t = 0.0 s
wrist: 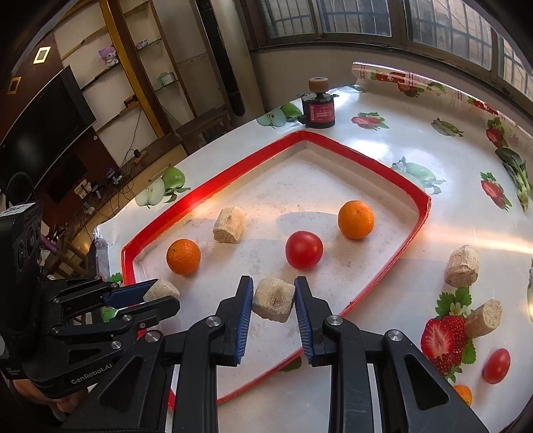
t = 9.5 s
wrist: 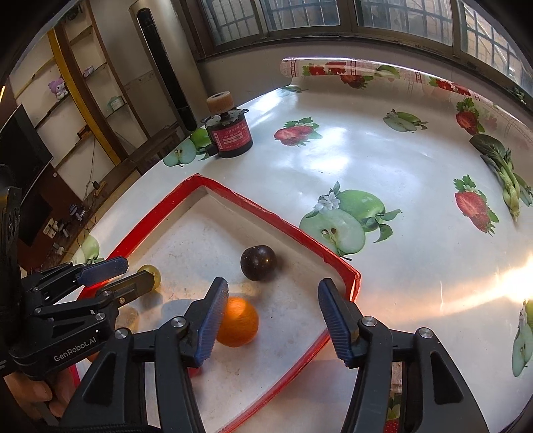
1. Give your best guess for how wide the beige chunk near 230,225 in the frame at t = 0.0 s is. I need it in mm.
30
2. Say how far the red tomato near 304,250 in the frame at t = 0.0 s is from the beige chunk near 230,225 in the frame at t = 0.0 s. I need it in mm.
76
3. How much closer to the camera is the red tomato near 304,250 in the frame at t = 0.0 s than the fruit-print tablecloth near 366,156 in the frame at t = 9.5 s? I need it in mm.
62
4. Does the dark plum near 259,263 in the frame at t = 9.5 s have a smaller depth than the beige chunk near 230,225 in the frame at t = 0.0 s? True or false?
True
